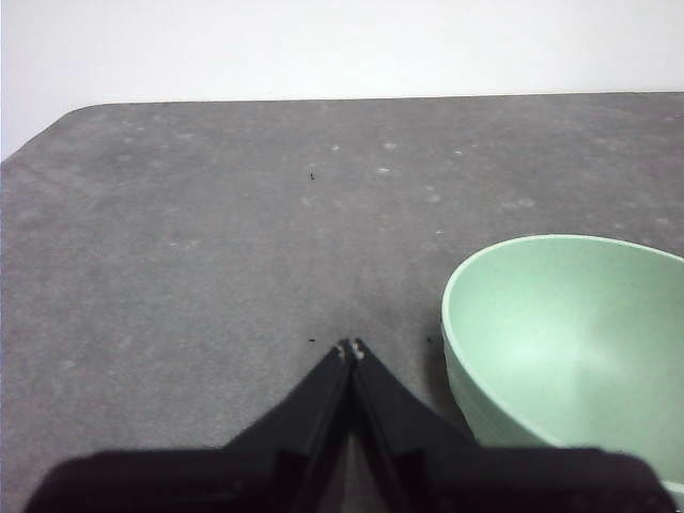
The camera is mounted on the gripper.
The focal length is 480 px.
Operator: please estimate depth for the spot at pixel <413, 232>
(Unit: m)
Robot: 0.415 m
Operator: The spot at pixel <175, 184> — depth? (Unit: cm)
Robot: 49.7 cm
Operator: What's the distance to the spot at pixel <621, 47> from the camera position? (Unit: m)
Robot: 0.732 m
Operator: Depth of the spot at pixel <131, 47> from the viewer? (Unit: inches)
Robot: 27.4 in
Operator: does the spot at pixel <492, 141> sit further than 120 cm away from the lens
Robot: no
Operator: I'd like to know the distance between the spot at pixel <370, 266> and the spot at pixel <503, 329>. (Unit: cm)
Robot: 13.0 cm
